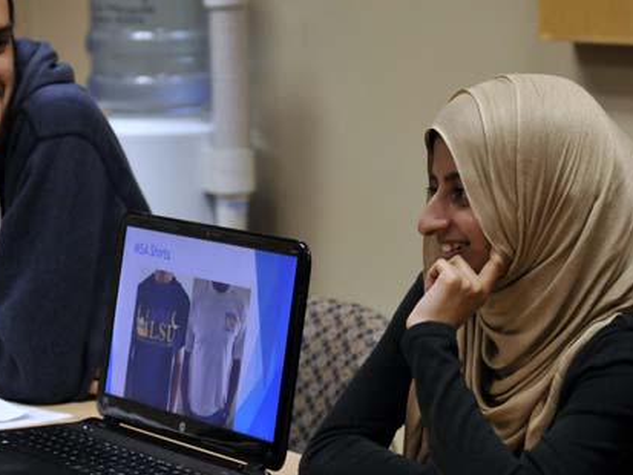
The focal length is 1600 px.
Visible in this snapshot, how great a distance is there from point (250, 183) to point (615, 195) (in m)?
1.74

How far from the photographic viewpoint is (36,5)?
177 inches

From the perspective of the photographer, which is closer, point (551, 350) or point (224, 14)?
point (551, 350)

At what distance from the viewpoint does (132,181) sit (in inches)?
105

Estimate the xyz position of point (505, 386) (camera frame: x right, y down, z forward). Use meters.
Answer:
(0.23, 0.18, 1.96)

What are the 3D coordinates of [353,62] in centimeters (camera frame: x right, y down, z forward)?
(8, -37, 340)

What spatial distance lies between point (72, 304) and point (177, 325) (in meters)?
0.42

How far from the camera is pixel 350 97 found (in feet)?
11.2

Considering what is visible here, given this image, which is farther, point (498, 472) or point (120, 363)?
point (120, 363)

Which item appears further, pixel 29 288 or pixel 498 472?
pixel 29 288

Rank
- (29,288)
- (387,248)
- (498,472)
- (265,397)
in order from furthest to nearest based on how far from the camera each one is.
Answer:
(387,248) > (29,288) > (265,397) > (498,472)

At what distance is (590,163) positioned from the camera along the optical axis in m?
1.86

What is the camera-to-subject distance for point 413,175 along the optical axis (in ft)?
10.7

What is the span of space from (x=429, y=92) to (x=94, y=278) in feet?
3.07

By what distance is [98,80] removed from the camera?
397cm

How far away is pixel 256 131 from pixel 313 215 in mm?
284

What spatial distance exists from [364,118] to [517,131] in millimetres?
1511

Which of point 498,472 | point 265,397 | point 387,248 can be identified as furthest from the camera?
point 387,248

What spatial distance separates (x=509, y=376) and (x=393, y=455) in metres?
0.18

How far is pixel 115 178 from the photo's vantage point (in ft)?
8.62

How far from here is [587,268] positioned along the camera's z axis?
1.88 m

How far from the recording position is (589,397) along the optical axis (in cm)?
178

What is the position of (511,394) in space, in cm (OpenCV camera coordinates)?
(24, 19, 195)
